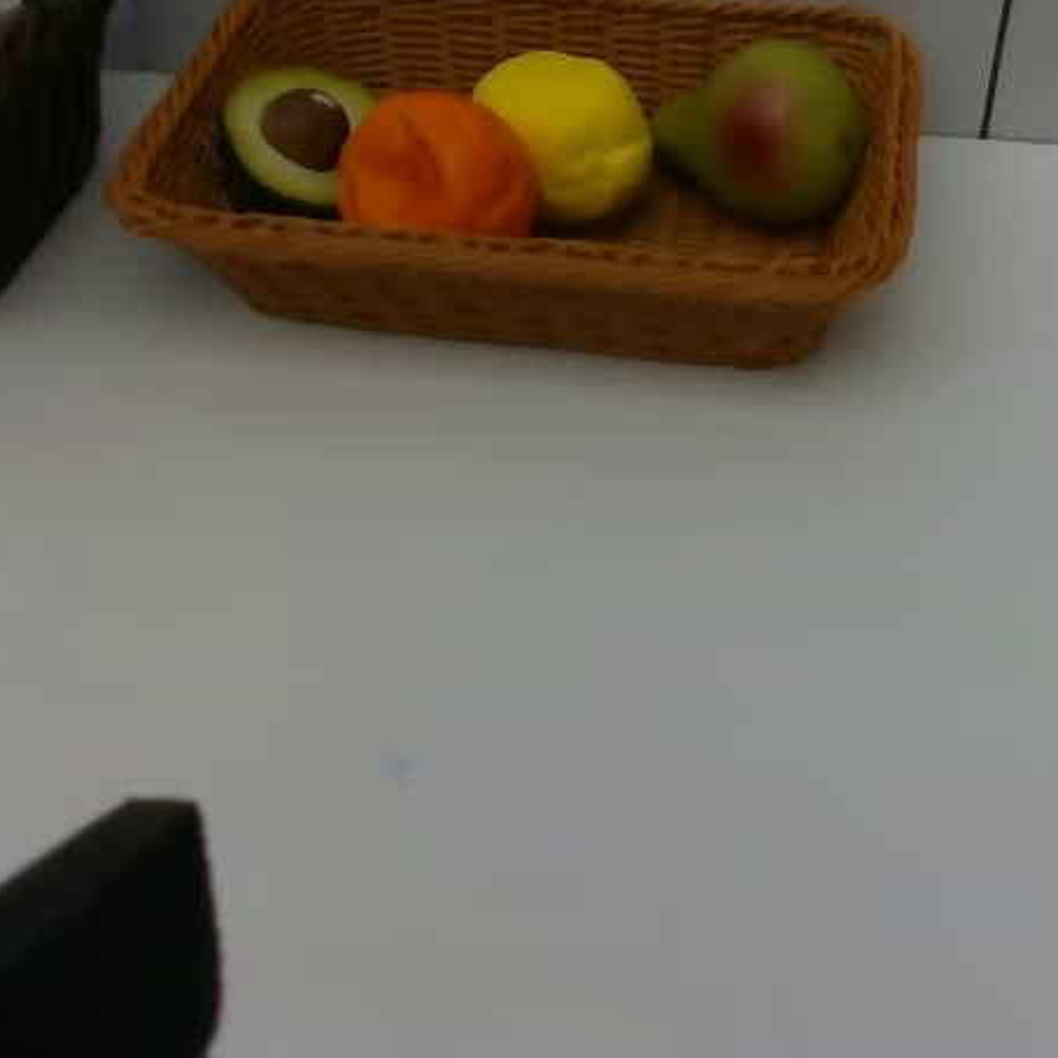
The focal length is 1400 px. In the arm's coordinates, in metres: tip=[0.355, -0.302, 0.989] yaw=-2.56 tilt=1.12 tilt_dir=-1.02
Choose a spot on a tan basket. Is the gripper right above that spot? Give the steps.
Tan basket: at (679, 283)
Going straight down, the gripper lands: below the image
Error right in the image ~ -0.009 m
Error up in the image ~ 0.314 m
Image right, in the arm's axes = (cos(yaw), sin(yaw)) = (cos(-2.56), sin(-2.56)) = (-0.836, -0.549)
Image up, in the arm's axes = (-sin(yaw), cos(yaw)) = (0.549, -0.836)
Move = error right * image right + error up * image up = -0.009 * (-0.836, -0.549) + 0.314 * (0.549, -0.836) = (0.180, -0.258) m
New position = tip + move = (0.355, -0.302) + (0.180, -0.258) = (0.535, -0.560) m
Distance to move = sqrt(0.180**2 + (-0.258)**2) = 0.315 m
Lined up (within 0.02 m)? 0.315 >= 0.02, so no
